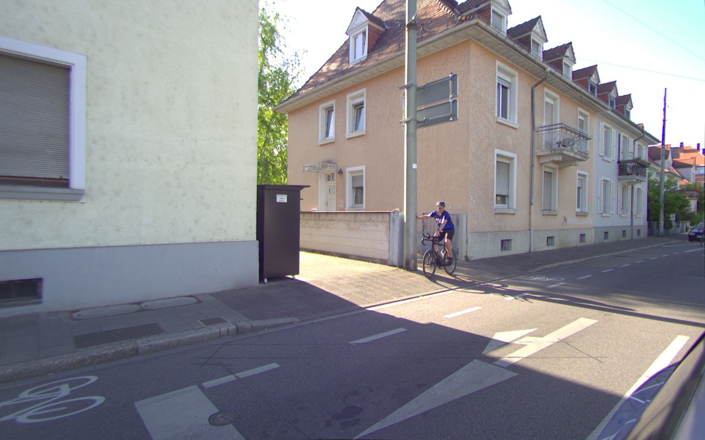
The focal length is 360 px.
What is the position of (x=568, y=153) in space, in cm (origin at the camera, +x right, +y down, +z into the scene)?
(951, -257, 1574)

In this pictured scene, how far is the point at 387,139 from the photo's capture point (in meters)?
15.0

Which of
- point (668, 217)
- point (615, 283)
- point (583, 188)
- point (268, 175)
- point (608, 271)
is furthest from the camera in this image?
point (668, 217)

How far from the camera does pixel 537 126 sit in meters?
15.2

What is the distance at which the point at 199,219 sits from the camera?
652 cm

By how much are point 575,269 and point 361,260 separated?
641 centimetres

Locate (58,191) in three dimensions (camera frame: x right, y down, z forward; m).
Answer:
(-4.08, -0.33, 5.14)

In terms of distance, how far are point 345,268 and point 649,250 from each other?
1668 cm

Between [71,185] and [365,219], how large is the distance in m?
7.22

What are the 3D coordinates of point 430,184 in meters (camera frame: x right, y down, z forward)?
(3.03, -1.08, 13.30)

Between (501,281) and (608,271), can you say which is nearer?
(501,281)

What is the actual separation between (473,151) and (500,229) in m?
3.13

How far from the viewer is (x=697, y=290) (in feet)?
25.5

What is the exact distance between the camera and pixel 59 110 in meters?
5.36

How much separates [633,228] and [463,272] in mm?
22827

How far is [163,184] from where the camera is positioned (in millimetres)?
6149

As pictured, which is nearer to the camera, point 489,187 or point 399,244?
point 399,244

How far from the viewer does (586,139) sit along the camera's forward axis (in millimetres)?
19716

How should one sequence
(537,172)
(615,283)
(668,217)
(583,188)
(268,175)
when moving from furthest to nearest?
(668,217), (268,175), (583,188), (537,172), (615,283)

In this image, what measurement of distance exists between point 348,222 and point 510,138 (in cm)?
729

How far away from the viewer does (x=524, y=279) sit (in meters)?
8.93

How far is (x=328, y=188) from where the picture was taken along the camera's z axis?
18622 mm

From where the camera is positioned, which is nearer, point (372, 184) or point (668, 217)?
point (372, 184)
